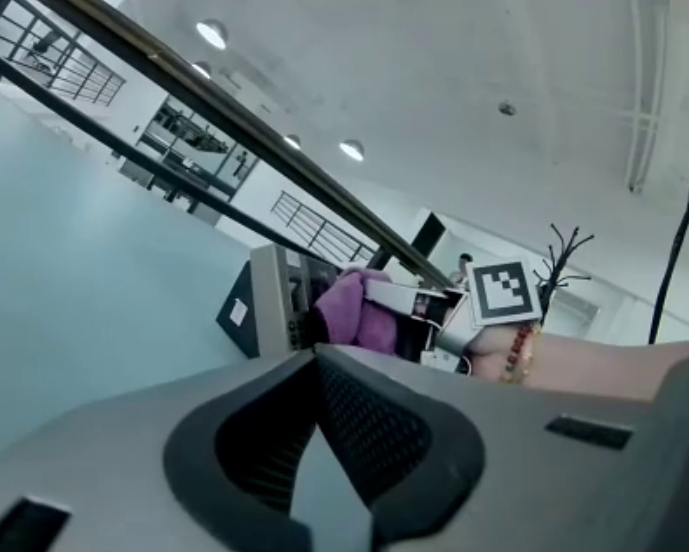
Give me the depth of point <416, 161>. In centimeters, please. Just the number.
440.2
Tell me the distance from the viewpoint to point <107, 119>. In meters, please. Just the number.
3.628
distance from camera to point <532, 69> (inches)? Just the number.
79.0
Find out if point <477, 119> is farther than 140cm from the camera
yes
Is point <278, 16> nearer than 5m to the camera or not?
yes
